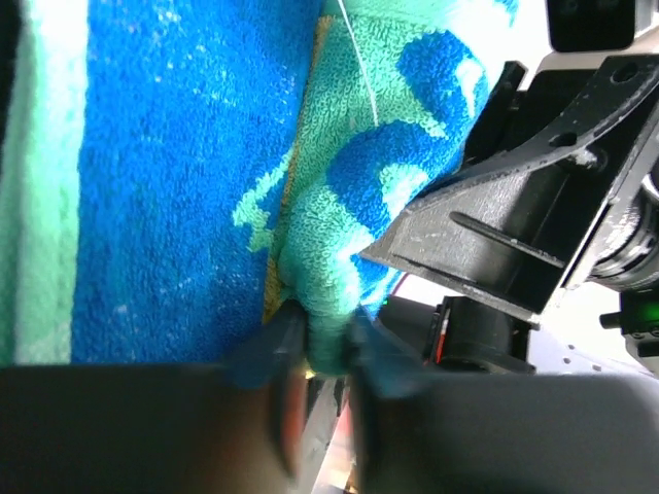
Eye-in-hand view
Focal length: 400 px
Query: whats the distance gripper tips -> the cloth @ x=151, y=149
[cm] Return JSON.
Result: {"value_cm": 8.6}
